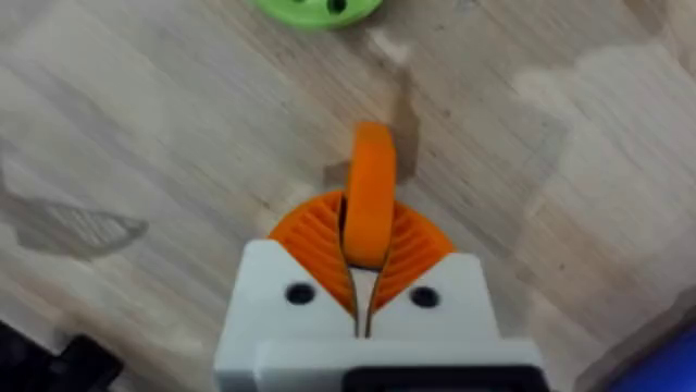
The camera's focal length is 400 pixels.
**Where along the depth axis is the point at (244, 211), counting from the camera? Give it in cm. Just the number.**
26.3

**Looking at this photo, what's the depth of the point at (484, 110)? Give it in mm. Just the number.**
225

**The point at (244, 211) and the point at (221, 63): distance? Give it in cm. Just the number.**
9.3

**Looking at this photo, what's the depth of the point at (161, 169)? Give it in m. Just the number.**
0.258

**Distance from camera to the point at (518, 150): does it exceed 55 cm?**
No

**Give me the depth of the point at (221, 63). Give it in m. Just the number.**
0.231

